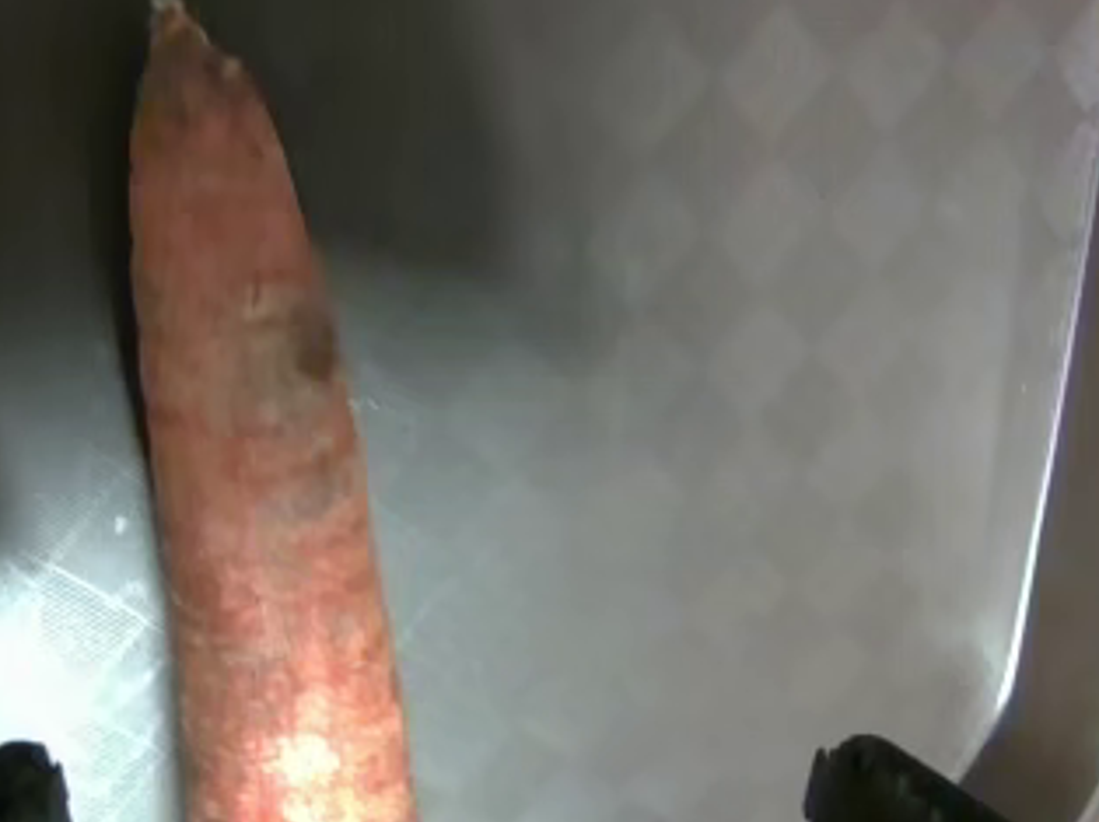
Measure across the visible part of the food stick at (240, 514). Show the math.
Physical size ≈ 2.0 cm
Edge pixels: (155, 524), (367, 501)
Size in the image = √((367 - 155)² + (524 - 501)²) = 213 px
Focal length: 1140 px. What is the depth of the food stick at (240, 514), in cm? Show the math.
Distance = focal length × physical size / size in the image = 1140 × 2.0 / 213 = 10.7 cm
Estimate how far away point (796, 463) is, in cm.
15.4
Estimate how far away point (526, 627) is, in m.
0.146
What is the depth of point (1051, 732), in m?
0.185
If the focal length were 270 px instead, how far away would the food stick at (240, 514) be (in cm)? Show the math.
Distance = focal length × physical size / size in the image = 270 × 2.0 / 213 = 2.5 cm
